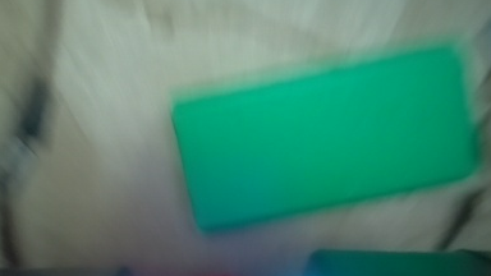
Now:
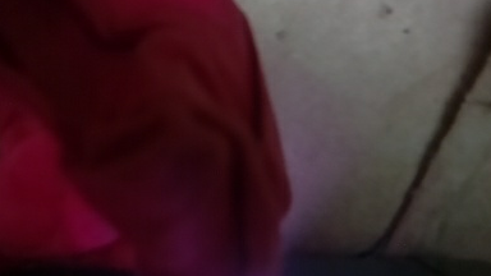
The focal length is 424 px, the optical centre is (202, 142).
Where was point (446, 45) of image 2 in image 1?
[425, 217]
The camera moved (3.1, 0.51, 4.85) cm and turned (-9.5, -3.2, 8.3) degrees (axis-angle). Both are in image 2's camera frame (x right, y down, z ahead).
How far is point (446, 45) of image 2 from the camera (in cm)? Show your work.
In image 1: (425, 217)
Lens distortion: too large to triangulate
Estimated depth ~ 5.1 cm
